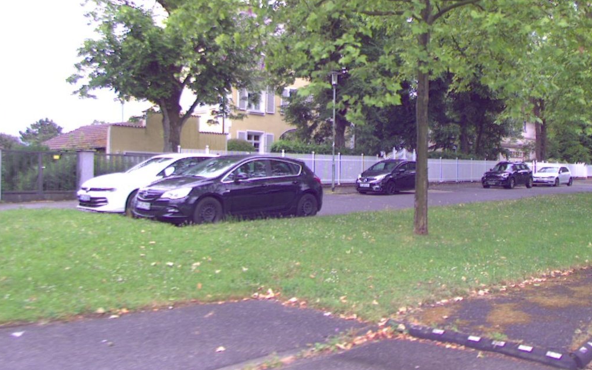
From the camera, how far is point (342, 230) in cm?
1077

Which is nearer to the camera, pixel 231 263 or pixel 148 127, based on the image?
pixel 231 263

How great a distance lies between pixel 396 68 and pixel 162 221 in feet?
16.3

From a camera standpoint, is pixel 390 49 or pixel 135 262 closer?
pixel 135 262

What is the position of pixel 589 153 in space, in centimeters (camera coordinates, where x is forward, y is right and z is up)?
(5233, 2755, 278)

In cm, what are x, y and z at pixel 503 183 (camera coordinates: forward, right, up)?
(3274, 1203, 8)

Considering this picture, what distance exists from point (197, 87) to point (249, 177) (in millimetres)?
13123

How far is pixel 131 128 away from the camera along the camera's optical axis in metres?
27.3

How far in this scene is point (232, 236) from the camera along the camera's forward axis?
32.0 feet

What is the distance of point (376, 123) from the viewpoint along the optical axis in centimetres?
3804

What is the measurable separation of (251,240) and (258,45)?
14.4ft

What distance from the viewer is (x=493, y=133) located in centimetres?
4513

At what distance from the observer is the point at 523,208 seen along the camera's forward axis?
51.8 ft

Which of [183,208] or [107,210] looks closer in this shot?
[183,208]

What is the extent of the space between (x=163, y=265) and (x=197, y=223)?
11.6 feet

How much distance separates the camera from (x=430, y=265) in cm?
809

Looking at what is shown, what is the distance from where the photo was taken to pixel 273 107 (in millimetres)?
39119

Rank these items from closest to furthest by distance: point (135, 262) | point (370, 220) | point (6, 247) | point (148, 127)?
point (135, 262) → point (6, 247) → point (370, 220) → point (148, 127)

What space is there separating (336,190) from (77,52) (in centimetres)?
1156

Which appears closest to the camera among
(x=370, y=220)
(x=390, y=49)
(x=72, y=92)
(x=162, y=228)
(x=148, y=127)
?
(x=390, y=49)

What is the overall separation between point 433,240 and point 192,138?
69.7 ft

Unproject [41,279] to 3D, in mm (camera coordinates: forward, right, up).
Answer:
(6946, -2882, -1033)

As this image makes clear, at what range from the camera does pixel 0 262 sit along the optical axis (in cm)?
772
